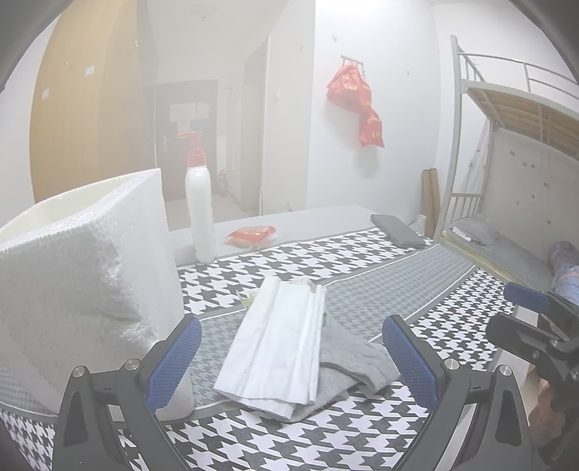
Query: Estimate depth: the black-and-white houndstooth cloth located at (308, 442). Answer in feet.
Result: 0.4 feet
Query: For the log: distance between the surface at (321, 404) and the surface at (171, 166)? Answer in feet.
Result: 12.7 feet
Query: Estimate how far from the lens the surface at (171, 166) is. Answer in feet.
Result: 10.1 feet
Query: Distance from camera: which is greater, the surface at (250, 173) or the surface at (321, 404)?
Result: the surface at (250, 173)
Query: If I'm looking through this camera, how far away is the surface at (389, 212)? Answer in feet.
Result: 6.1 feet
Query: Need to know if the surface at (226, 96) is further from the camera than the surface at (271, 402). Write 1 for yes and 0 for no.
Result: 1
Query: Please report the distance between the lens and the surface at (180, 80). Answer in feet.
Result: 8.1 feet
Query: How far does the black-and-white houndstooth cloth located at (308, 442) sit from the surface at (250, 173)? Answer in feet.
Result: 9.3 feet
